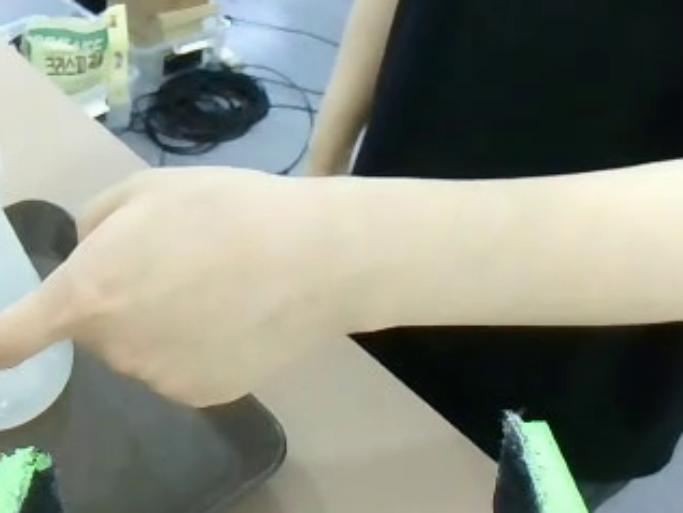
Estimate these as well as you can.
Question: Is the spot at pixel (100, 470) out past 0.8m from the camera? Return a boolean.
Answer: False

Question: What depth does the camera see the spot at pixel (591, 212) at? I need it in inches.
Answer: 11in.

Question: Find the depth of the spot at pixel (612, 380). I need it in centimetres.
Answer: 50cm.

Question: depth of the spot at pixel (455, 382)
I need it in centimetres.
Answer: 57cm.

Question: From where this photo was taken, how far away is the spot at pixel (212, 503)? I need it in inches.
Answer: 16in.

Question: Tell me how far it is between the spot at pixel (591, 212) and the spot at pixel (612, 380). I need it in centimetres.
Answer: 25cm.

